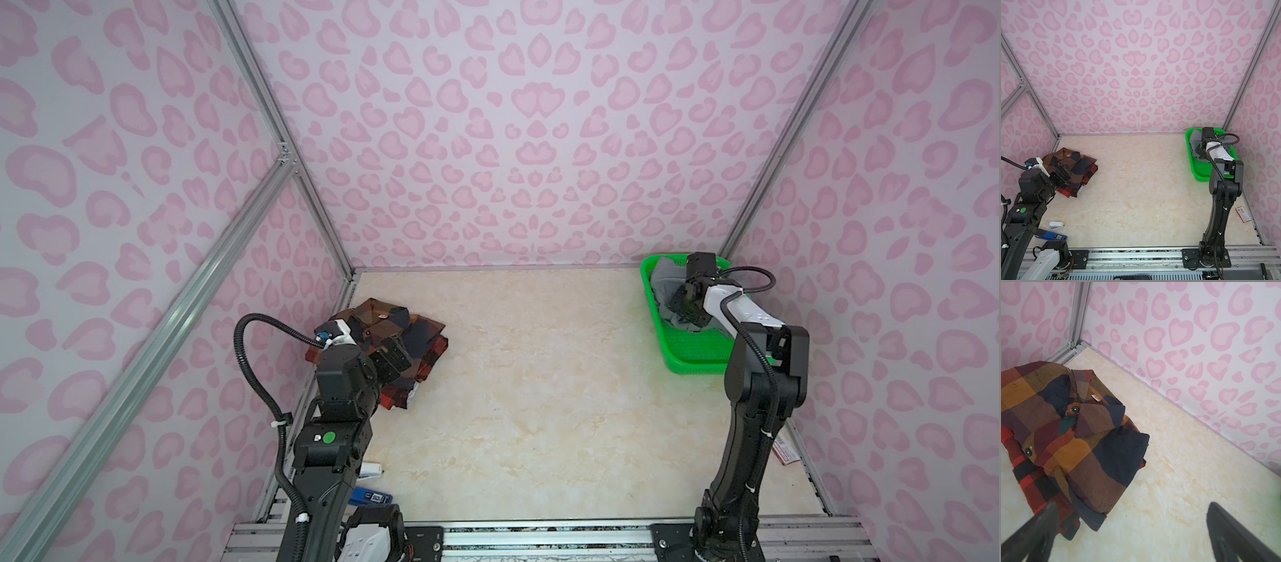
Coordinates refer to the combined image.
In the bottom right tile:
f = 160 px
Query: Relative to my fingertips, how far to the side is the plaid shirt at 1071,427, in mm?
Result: That's 97 mm left.
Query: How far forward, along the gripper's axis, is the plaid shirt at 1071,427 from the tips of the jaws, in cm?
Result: Looks like 16.9 cm.
